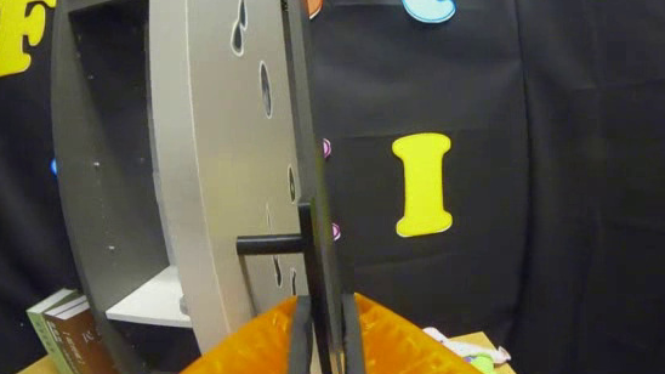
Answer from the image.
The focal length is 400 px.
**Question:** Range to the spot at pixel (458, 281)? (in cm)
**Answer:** About 111.4 cm

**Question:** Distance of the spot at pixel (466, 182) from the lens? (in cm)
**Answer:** About 105.8 cm

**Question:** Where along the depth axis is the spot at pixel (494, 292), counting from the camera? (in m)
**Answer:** About 1.146 m

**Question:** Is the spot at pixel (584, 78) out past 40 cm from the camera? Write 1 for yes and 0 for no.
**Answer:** 1

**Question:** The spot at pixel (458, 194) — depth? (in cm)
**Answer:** About 106.1 cm

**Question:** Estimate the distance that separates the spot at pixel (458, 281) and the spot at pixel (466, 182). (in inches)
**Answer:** About 13.5 in

